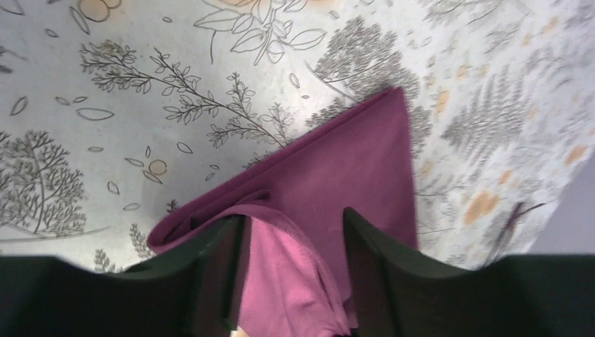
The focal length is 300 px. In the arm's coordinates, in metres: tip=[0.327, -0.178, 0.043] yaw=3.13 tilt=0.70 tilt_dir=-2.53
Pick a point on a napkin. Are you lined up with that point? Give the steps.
Napkin: at (295, 281)
Going straight down, the gripper lands at: (272, 190)
Error right in the picture ~ 0.011 m
Error up in the picture ~ -0.073 m
Picture right, in the arm's axes = (cos(yaw), sin(yaw)) = (cos(3.13), sin(3.13)) = (-1.000, 0.012)
Picture up, in the arm's axes = (-sin(yaw), cos(yaw)) = (-0.012, -1.000)
Move = error right * picture right + error up * picture up = 0.011 * (-1.000, 0.012) + (-0.073) * (-0.012, -1.000) = (-0.010, 0.073) m
Goal = tip + move = (0.327, -0.178) + (-0.010, 0.073) = (0.317, -0.105) m
Distance to move = sqrt((-0.010)**2 + 0.073**2) = 0.074 m
Lined up (within 0.02 m)? 0.074 >= 0.02, so no
